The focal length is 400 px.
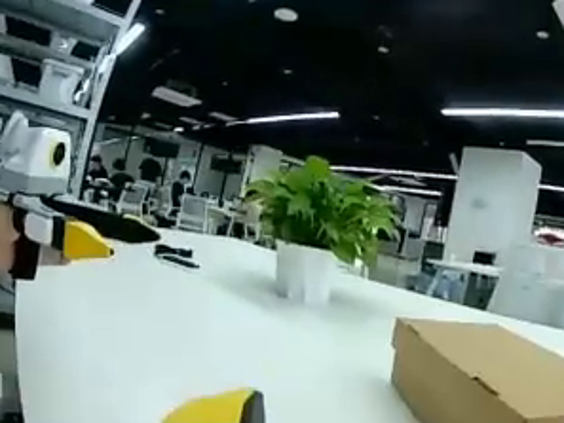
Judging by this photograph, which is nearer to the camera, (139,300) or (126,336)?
(126,336)

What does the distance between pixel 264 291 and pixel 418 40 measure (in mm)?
2975

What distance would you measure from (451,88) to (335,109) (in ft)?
5.99

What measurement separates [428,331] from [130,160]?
6158 millimetres

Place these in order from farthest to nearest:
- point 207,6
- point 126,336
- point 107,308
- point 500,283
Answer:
point 207,6 > point 500,283 > point 107,308 > point 126,336

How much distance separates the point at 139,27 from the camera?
405.9cm

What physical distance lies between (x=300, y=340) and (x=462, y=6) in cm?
277.2

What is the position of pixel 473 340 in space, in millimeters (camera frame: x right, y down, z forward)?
(209, 149, 396)

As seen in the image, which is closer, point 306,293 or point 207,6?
point 306,293

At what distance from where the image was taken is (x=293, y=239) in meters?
0.90

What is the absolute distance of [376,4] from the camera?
280.7 centimetres

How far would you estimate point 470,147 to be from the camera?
4.87m

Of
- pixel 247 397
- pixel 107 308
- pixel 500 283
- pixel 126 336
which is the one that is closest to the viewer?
pixel 247 397

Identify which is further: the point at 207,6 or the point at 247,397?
the point at 207,6

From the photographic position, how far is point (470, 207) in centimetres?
455.1

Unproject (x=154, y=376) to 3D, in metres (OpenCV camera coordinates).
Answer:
(-0.153, 0.173, 0.402)

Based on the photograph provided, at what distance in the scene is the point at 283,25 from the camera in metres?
3.54

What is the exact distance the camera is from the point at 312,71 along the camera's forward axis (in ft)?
14.29

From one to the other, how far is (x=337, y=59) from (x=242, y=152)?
2342mm

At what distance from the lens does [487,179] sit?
453.4 cm

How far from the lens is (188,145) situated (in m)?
5.93

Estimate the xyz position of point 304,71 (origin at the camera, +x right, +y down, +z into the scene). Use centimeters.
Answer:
(18.8, -159.9, 442.2)

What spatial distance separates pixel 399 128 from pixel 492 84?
189.4cm
